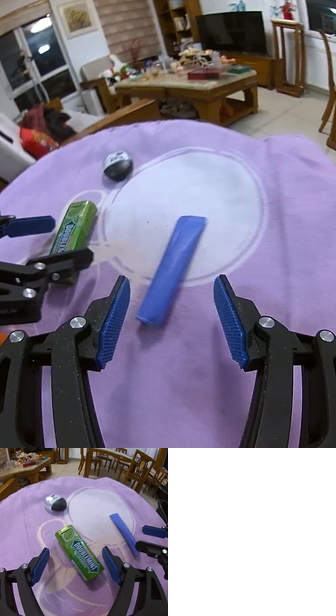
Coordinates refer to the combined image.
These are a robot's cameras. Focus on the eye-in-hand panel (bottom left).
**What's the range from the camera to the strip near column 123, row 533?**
approximately 14.5 centimeters

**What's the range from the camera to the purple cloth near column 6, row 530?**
approximately 13.4 centimeters

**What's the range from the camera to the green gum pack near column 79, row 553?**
approximately 10.7 centimeters

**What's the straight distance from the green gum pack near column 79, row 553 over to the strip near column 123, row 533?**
approximately 9.3 centimeters

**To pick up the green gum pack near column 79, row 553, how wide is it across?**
approximately 2.8 centimeters

